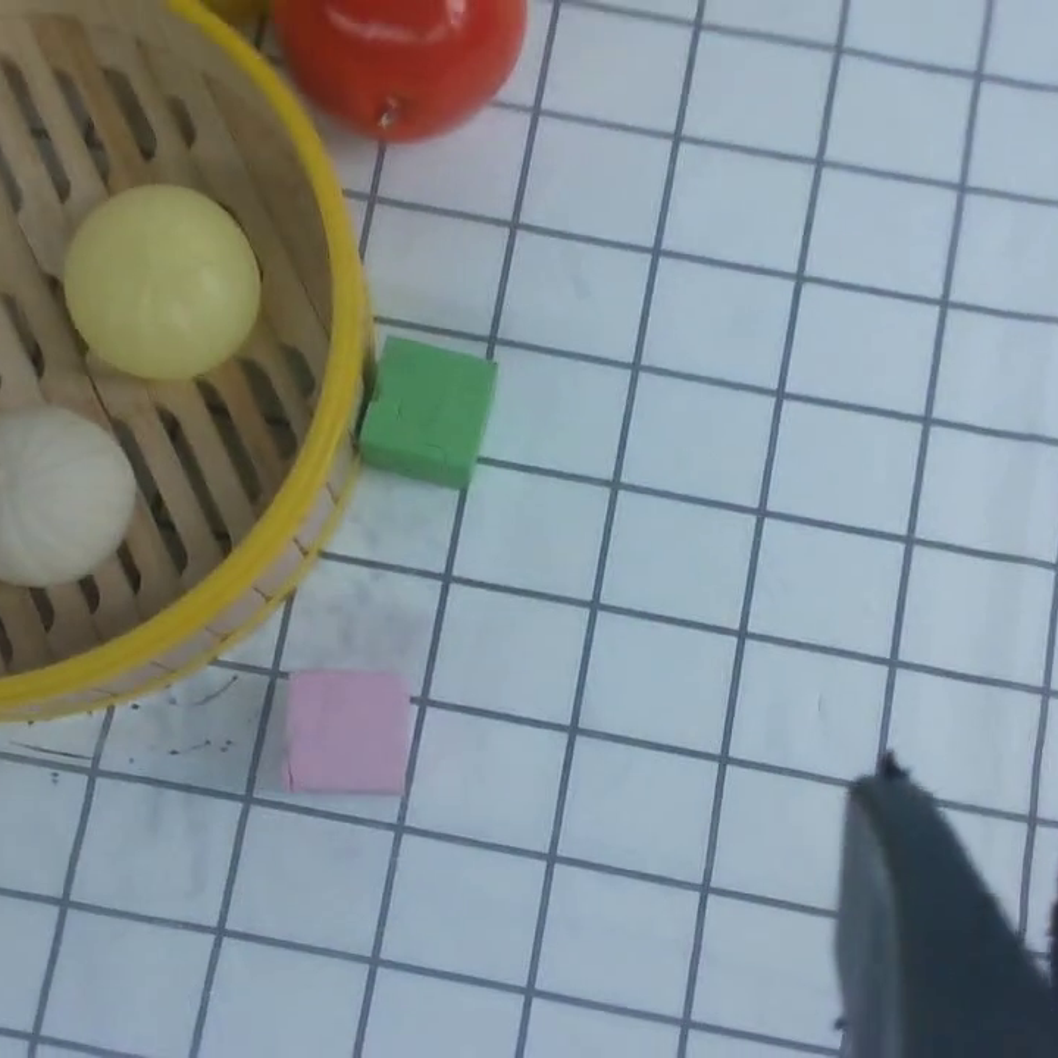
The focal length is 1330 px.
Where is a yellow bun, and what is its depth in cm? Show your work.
Position in the image: (162, 276)
Endpoints: (113, 199), (210, 369)
Size in pixels = sqrt((210 - 113)^2 + (369 - 199)^2) = 196 px
True size: about 5.5 cm
Distance from the camera = focal length * true size / size in pixels = 1330 * 5.5 / 196 = 37.3 cm
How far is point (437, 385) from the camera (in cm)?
40.4
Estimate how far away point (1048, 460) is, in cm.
43.4
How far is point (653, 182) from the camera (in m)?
0.451
